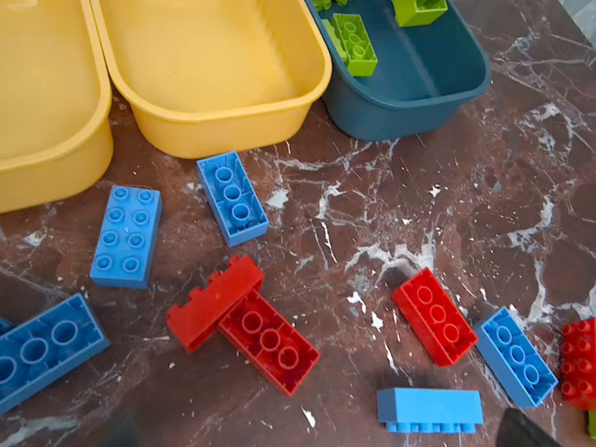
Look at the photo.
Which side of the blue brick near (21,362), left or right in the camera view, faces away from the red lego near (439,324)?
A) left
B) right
A
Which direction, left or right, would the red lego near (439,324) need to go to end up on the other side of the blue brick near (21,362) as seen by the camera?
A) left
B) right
A
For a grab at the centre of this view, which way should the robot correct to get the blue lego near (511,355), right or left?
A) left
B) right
B
